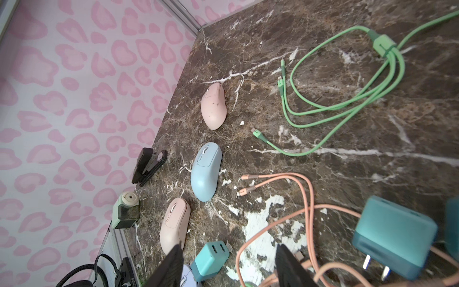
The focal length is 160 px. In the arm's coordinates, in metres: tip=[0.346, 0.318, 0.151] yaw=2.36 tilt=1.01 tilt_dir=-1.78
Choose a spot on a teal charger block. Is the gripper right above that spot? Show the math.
Teal charger block: pixel (394, 235)
Going straight down, the gripper lands at: (302, 219)
Gap right in the picture: about 0.076 m
Gap up in the picture: about -0.006 m
Picture right, in the arm's axes = (cos(yaw), sin(yaw)) = (cos(2.36), sin(2.36)) = (-0.710, 0.704)
Picture up, in the arm's axes = (-sin(yaw), cos(yaw)) = (-0.704, -0.710)
Move = gap right * picture right + gap up * picture up = 0.076 * (-0.710, 0.704) + (-0.006) * (-0.704, -0.710) = (-0.050, 0.058) m
Goal = tip + move = (0.346, 0.318) + (-0.050, 0.058) = (0.296, 0.376) m
Distance to move = sqrt((-0.050)^2 + 0.058^2) = 0.077 m
Lined up (within 0.02 m)? 0.077 >= 0.02, so no
